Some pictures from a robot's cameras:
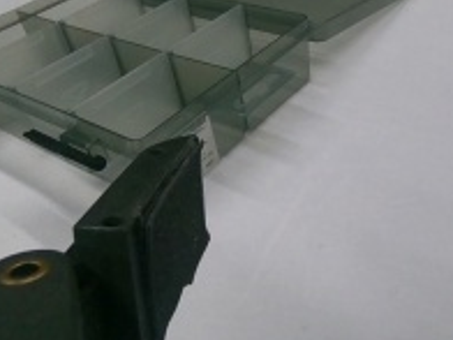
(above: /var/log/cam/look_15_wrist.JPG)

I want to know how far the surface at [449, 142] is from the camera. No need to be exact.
Around 24 cm.
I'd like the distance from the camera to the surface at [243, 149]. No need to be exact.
About 26 cm.
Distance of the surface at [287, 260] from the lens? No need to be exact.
That's 20 cm.
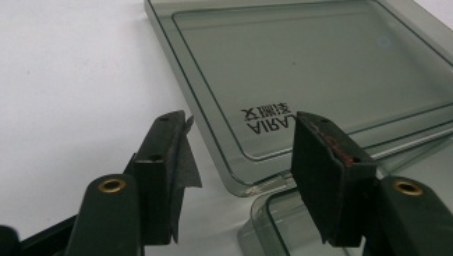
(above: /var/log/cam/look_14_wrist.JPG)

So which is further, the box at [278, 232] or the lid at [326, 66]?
My answer is the lid.
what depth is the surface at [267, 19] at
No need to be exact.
About 21 cm from the camera.
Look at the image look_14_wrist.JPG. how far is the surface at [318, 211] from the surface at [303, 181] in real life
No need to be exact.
It's about 1 cm.
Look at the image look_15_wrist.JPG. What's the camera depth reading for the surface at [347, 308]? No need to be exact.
Approximately 18 cm.
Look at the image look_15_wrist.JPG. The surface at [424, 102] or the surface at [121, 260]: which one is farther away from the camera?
I think the surface at [424, 102].
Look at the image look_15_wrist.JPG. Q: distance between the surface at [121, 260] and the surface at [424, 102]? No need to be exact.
approx 23 cm
